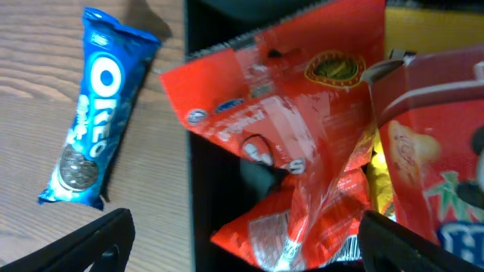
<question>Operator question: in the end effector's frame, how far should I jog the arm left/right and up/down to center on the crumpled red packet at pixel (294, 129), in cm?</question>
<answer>Right by 2.2cm, up by 2.9cm.</answer>
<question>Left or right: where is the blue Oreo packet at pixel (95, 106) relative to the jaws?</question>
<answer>Left.</answer>
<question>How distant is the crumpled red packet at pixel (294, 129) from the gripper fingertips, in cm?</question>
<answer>About 4.3cm.</answer>
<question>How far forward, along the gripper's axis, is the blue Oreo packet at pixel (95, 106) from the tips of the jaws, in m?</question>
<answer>About 0.112m.</answer>
